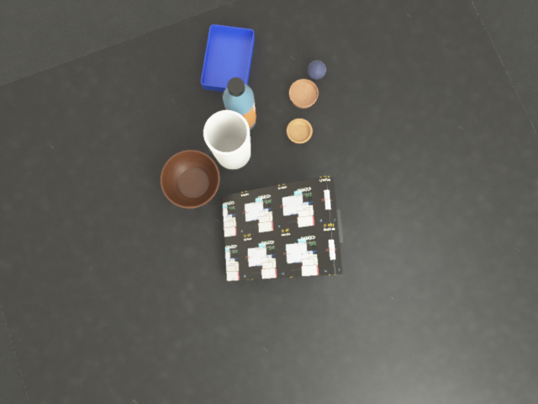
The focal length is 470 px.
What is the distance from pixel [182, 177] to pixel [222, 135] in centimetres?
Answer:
12
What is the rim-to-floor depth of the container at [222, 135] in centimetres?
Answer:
14
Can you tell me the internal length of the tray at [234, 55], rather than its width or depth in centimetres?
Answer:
13
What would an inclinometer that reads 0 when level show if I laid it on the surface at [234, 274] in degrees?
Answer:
33
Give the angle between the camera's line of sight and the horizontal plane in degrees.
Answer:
82
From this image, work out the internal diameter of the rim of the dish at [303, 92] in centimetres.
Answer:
6
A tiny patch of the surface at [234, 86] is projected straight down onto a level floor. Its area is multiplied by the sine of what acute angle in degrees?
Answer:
90
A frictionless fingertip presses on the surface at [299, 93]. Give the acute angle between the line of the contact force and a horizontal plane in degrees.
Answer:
90
